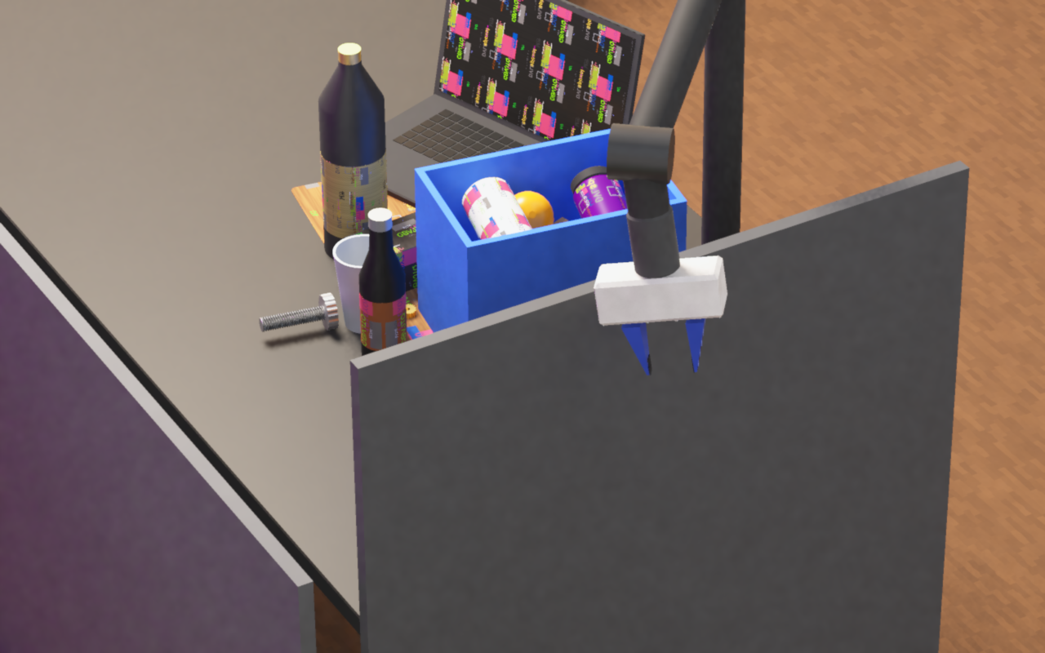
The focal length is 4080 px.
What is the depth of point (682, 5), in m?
4.772
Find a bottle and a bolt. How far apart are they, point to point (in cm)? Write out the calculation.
Bottle: at (381, 288), depth ≈ 521.6 cm
Bolt: at (305, 316), depth ≈ 536.2 cm
Offset across the image ≈ 11.1 cm
Depth offset = 536.2 − 521.6 = 14.6 cm
Total distance = √(offset across the image² + depth offset²) = √(11.1² + 14.6²) = 18.3 cm
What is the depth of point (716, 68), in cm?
499.4
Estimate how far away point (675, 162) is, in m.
7.014
